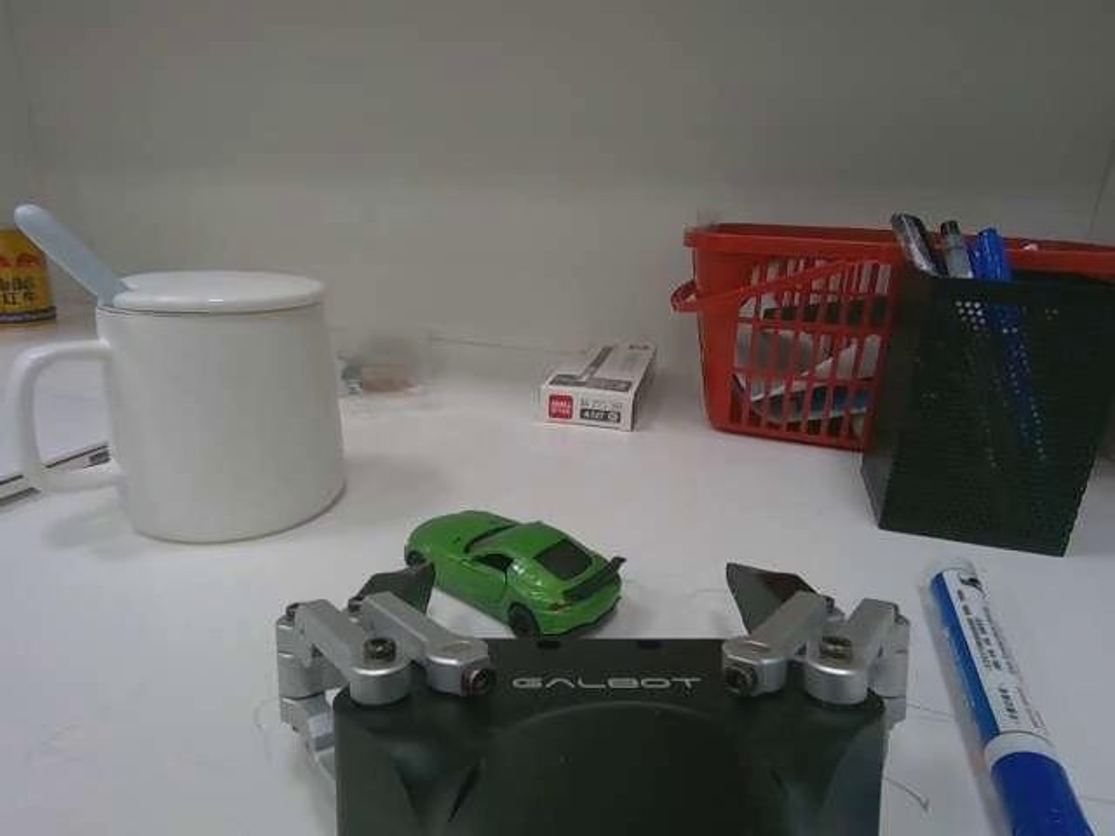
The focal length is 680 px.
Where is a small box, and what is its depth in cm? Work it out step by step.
Position in the image: (598, 384)
Edge pixels: (547, 378), (642, 388)
Apparent size = √((642 − 547)² + (388 − 378)²) = 96 px
Actual size ≈ 6.1 cm
Distance from the camera = focal length × actual size ÷ apparent size = 680 × 6.1 ÷ 96 = 43.2 cm
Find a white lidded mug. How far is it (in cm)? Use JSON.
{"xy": [218, 401], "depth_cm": 25.0}
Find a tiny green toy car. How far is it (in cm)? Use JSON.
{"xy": [518, 570], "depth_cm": 21.5}
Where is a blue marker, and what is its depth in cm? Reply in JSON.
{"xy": [997, 699], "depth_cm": 17.5}
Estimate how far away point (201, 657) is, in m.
0.20
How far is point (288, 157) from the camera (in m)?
0.63
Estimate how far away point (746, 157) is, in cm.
50.9
